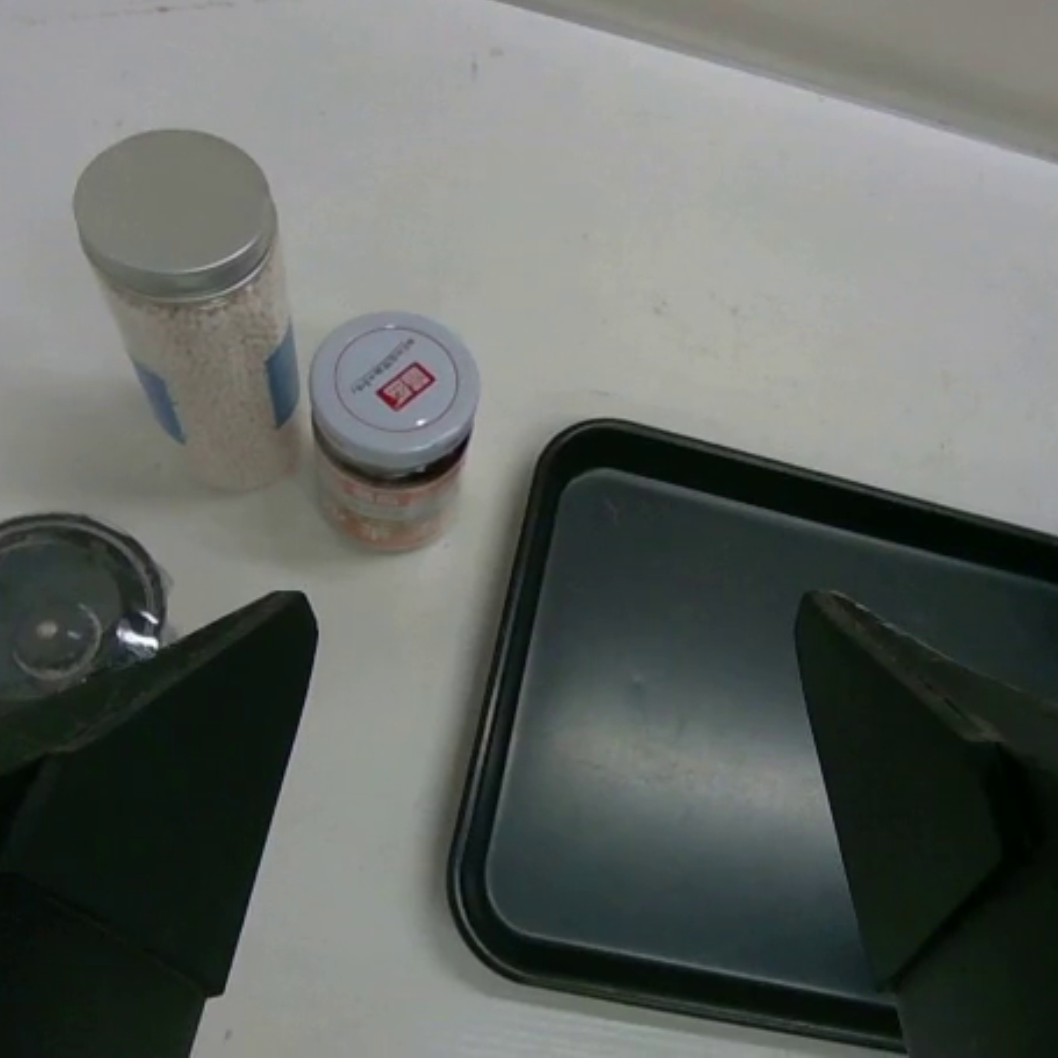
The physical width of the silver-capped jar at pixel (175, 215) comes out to 54 mm.
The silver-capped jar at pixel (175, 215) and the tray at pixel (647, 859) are 293 mm apart.
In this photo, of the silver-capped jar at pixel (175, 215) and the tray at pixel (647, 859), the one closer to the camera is the silver-capped jar.
